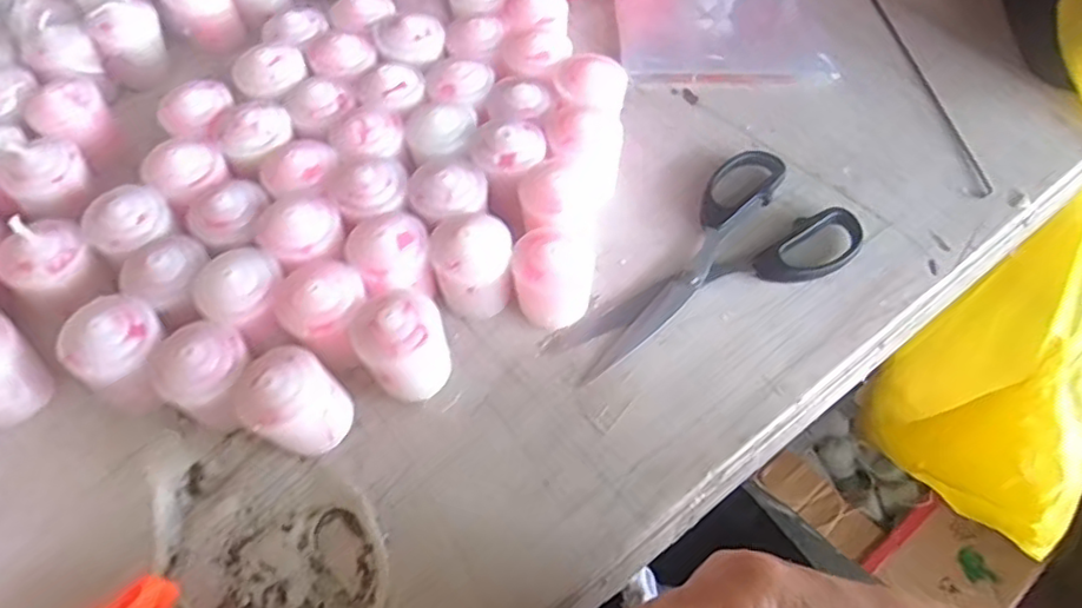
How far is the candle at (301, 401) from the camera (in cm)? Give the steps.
Edge pixels: (252, 361), (337, 446)
Real size across the view ≈ 5.2 cm
Size in the image = √((337 − 252)² + (446 − 361)²) = 120 px
Focal length ≈ 720 px
Distance = focal length × real size ÷ size in the image = 720 × 5.2 ÷ 120 = 31.2 cm
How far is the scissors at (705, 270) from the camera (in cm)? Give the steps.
Edge pixels: (785, 174), (581, 382)
Real size across the view ≈ 14.7 cm
Size in the image = √((785 − 581)² + (382 − 174)²) = 291 px
Distance = focal length × real size ÷ size in the image = 720 × 14.7 ÷ 291 = 36.4 cm
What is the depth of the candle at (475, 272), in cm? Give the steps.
Edge pixels: (474, 213), (474, 319)
Real size across the view ≈ 5.1 cm
Size in the image = 319 − 213 = 106 px
Distance = focal length × real size ÷ size in the image = 720 × 5.1 ÷ 106 = 34.6 cm
